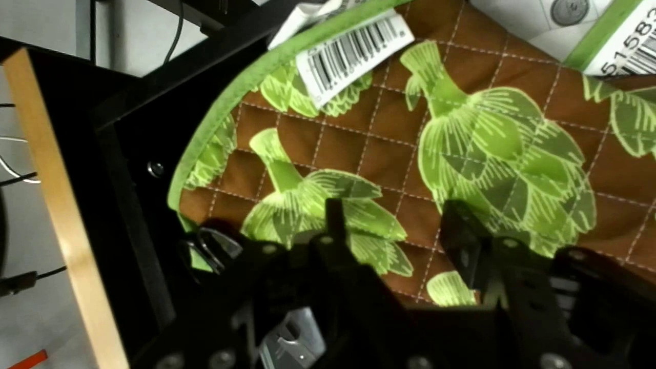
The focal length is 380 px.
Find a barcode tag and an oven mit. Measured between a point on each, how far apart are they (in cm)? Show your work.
Barcode tag: pixel (353, 56), depth ≈ 15.8 cm
Oven mit: pixel (390, 154), depth ≈ 16.7 cm
Difference across the image ≈ 4.4 cm
Depth difference = 16.7 - 15.8 = 0.9 cm
Distance = sqrt(difference across the image^2 + depth difference^2) = sqrt(4.4^2 + 0.9^2) = 4.5 cm
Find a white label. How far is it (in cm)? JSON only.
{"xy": [622, 49], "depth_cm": 15.1}
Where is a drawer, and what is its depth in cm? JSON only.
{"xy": [65, 215], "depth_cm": 17.7}
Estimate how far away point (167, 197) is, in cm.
20.5
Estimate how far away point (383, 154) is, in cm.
16.7
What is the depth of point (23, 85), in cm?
18.3
